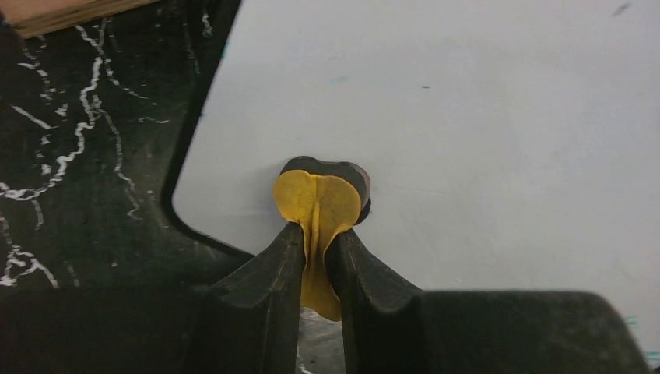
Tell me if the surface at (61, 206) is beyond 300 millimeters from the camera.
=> No
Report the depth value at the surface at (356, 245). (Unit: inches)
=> 4.5
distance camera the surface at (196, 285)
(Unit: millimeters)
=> 168
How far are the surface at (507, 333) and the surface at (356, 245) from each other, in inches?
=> 3.3
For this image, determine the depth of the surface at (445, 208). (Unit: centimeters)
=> 13.7
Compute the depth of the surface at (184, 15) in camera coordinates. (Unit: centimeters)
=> 18.5
